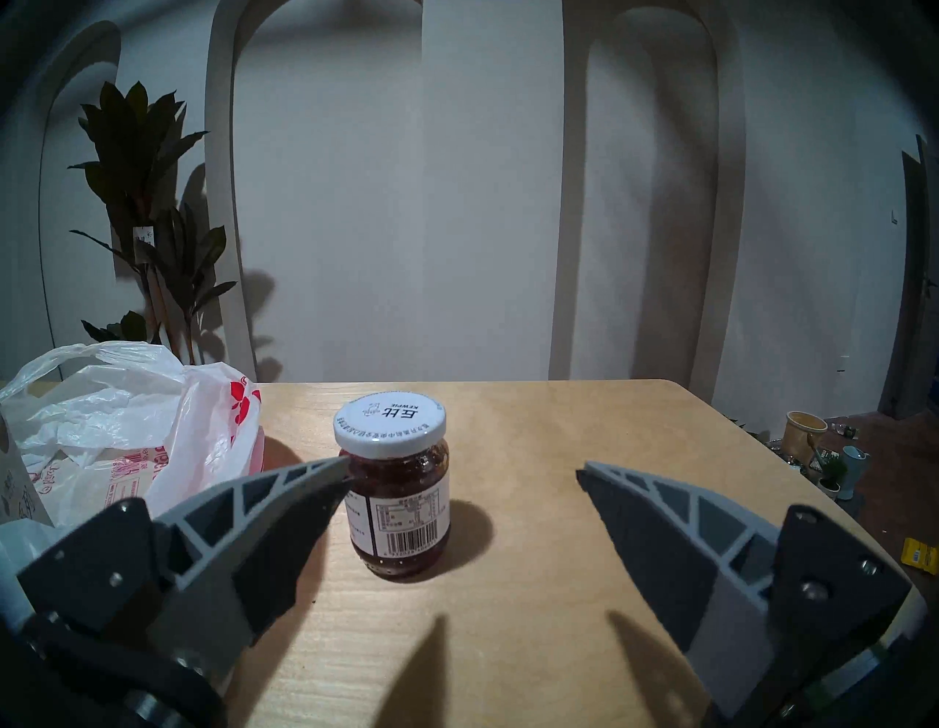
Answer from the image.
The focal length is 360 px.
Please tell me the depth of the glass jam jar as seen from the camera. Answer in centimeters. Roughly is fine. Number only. 17
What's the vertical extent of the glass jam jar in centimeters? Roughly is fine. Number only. 9
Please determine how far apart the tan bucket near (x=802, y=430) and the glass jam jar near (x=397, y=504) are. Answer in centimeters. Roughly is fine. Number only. 192
